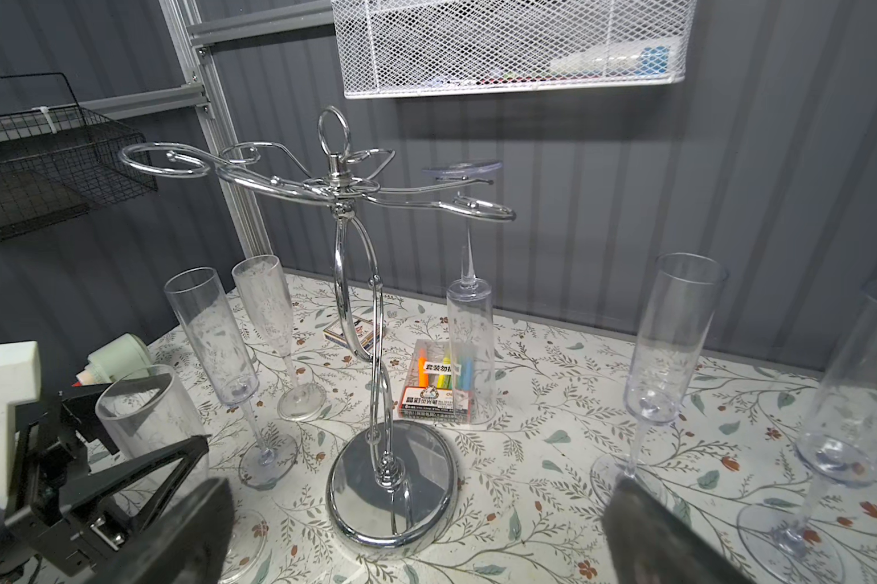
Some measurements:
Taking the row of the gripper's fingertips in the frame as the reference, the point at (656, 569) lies below it.
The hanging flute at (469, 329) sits 11 in from the gripper's fingertips.
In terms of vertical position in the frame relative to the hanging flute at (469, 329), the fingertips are further down.
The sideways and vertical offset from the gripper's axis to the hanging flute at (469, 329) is 2 in right and 5 in down.
